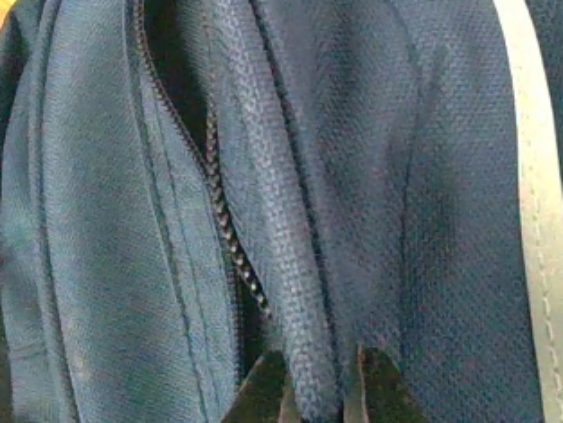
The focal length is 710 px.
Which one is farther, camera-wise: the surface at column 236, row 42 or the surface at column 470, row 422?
the surface at column 470, row 422
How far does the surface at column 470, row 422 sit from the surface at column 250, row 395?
~6.9 cm
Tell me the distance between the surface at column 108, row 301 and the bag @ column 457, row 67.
~10.3 cm
